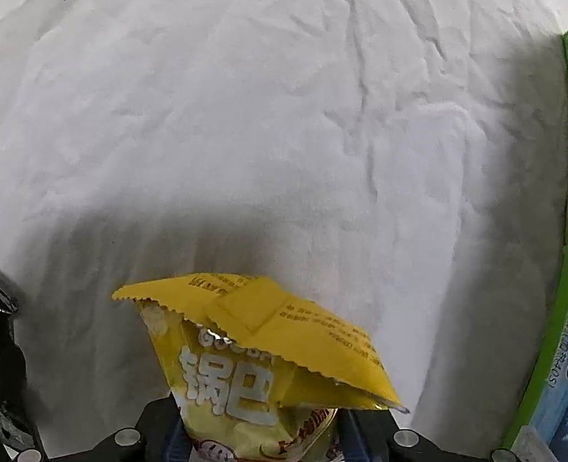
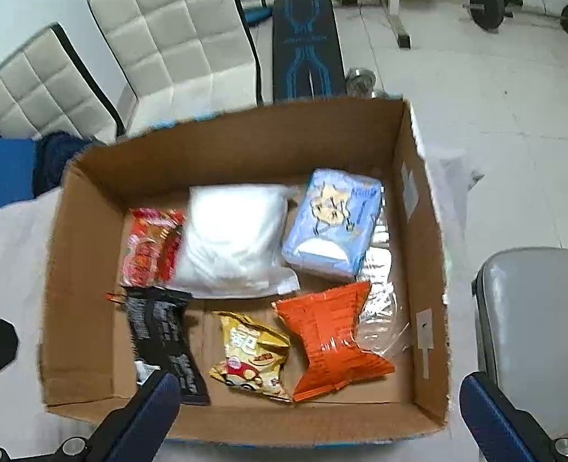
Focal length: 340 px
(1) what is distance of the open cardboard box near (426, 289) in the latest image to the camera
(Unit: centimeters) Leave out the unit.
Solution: 24.7
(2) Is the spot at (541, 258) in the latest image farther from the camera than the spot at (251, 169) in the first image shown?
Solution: Yes.
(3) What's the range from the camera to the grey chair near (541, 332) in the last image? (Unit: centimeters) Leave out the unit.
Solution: 51.3
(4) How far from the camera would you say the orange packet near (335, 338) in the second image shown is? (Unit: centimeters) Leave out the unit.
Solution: 25.9
